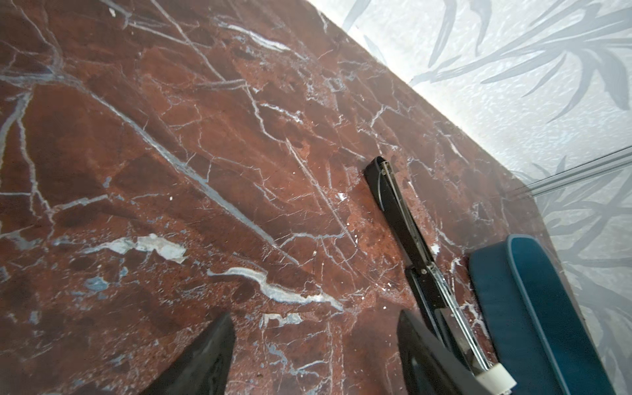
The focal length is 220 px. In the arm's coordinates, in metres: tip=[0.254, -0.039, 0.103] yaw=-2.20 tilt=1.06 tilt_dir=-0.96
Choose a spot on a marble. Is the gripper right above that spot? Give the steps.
Marble: pixel (196, 122)
Spot straight below the gripper: (247, 326)
Gap right in the image ~ -0.071 m
Gap up in the image ~ 0.157 m
Image right, in the arm's axes = (cos(yaw), sin(yaw)) = (cos(-2.20), sin(-2.20)) = (-0.589, -0.808)
Image up, in the arm's axes = (-sin(yaw), cos(yaw)) = (0.808, -0.589)
Move = gap right * image right + gap up * image up = -0.071 * (-0.589, -0.808) + 0.157 * (0.808, -0.589) = (0.169, -0.035) m
New position = tip + move = (0.254, -0.039) + (0.169, -0.035) = (0.423, -0.074) m
Length of the move = sqrt(0.169**2 + (-0.035)**2) = 0.173 m
Lined up (within 0.02 m)? 0.173 >= 0.02, so no
